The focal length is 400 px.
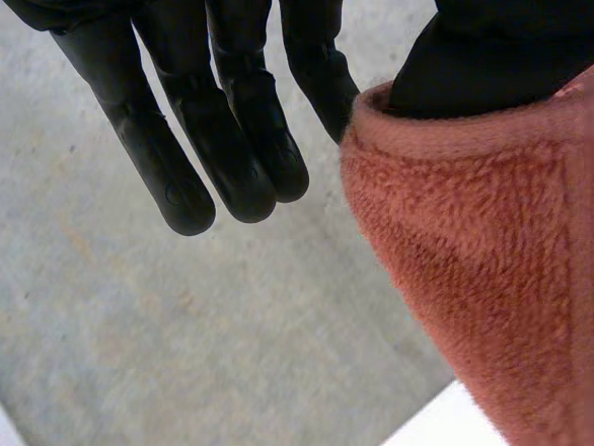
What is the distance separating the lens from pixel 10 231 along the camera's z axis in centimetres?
65.7

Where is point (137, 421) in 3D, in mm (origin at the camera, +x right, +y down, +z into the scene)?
(-263, 327, 646)

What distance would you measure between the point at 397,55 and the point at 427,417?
0.717 metres

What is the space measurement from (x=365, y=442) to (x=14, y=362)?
60.5 centimetres

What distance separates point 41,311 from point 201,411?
0.313 m

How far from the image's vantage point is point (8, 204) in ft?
2.176

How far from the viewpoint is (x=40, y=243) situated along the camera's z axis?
66.2 cm

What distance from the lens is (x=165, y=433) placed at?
0.650 meters

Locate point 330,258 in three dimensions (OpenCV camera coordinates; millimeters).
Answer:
(64, 68, 749)

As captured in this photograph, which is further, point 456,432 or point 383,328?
point 383,328

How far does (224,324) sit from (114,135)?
39.5 centimetres

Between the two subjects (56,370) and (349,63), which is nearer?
(56,370)

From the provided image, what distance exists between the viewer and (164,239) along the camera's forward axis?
2.296ft

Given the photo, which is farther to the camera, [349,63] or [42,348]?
[349,63]

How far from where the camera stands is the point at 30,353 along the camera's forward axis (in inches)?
24.93

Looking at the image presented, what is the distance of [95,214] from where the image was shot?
0.686 meters

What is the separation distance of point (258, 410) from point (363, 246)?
0.348 meters

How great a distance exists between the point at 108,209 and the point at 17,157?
0.178 metres

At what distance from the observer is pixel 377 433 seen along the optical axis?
712mm

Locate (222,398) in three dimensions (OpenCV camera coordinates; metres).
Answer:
(-0.127, 0.301, 0.674)

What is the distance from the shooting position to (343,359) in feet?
2.371
